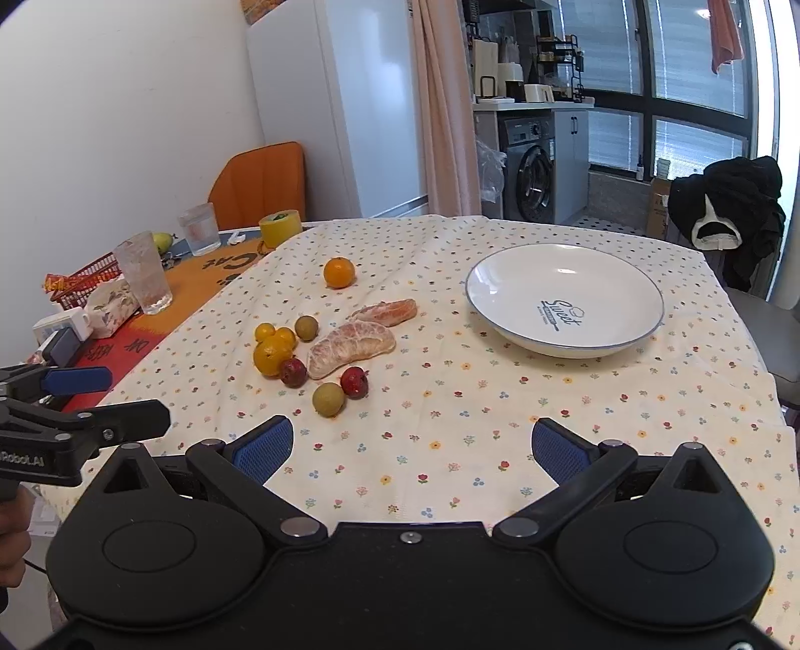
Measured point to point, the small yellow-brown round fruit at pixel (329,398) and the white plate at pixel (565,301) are 26.6 centimetres apart.
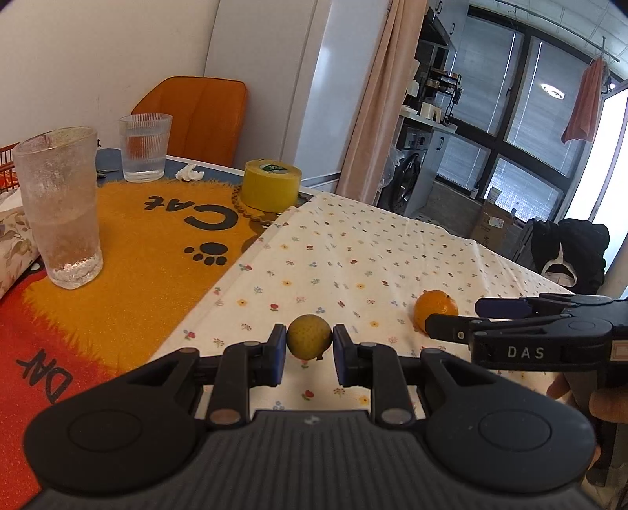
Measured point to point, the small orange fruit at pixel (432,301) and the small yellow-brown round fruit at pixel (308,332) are 14.3 centimetres apart.
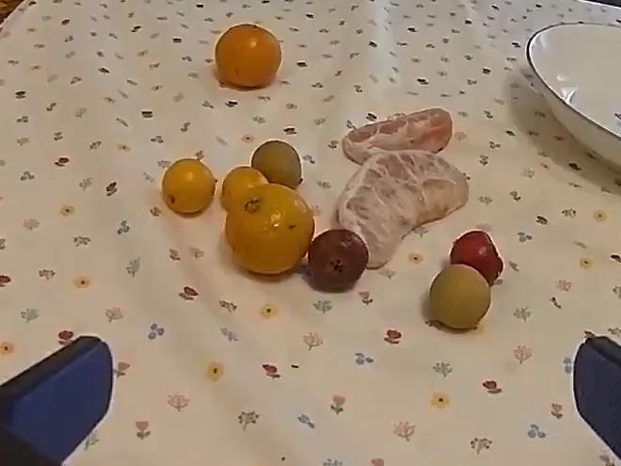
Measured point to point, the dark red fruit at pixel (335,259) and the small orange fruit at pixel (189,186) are 8.0 centimetres apart.
